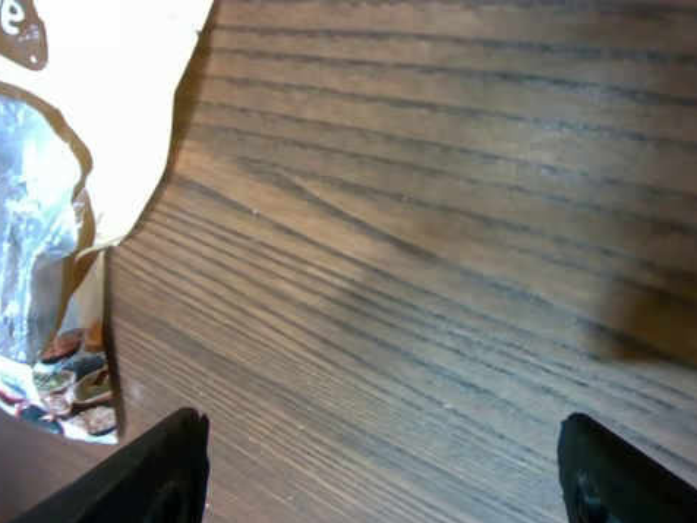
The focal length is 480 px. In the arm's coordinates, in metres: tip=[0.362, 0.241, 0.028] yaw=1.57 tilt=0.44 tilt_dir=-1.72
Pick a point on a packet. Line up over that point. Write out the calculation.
Packet: pixel (57, 71)
Going straight down, the gripper lands at: (453, 352)
Offset right in the picture ≈ -0.118 m
Offset up in the picture ≈ 0.070 m
Picture right, in the arm's axes = (cos(yaw), sin(yaw)) = (cos(1.57), sin(1.57)) = (0.001, 1.000)
Picture up, in the arm's axes = (-sin(yaw), cos(yaw)) = (-1.000, 0.001)
Move = offset right * picture right + offset up * picture up = -0.118 * (0.001, 1.000) + 0.070 * (-1.000, 0.001) = (-0.070, -0.118) m
Target = tip + move = (0.362, 0.241) + (-0.070, -0.118) = (0.292, 0.123) m
Distance to move = sqrt((-0.070)^2 + (-0.118)^2) = 0.137 m
Lined up already (within 0.02 m)? 0.137 >= 0.02, so no
